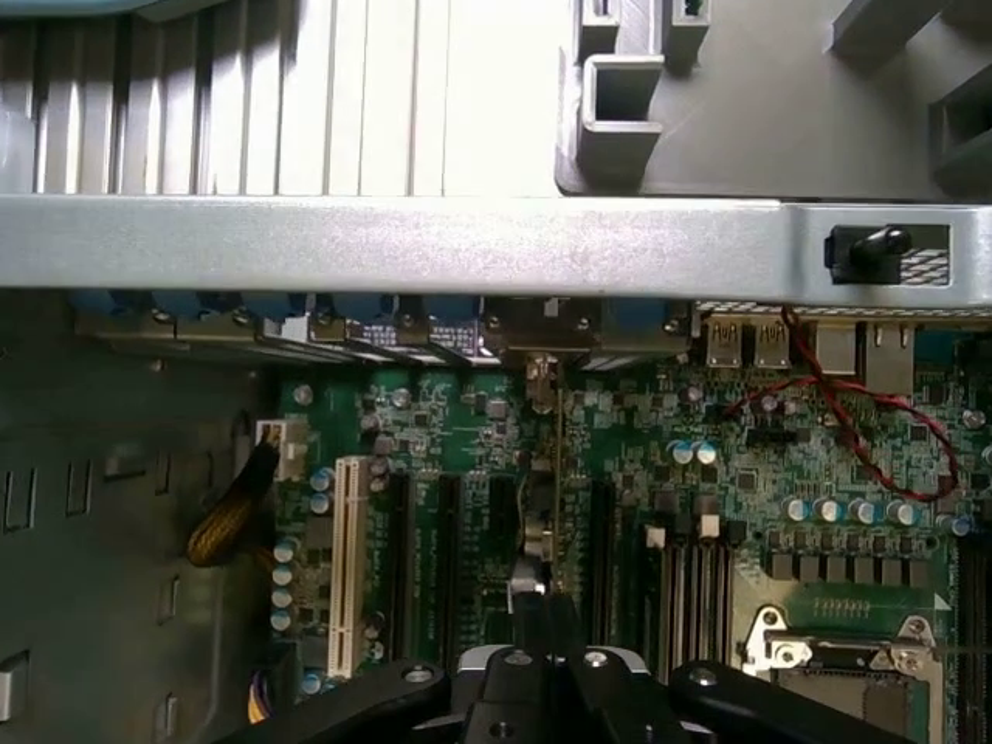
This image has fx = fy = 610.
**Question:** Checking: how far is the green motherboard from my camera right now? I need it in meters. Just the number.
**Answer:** 0.230

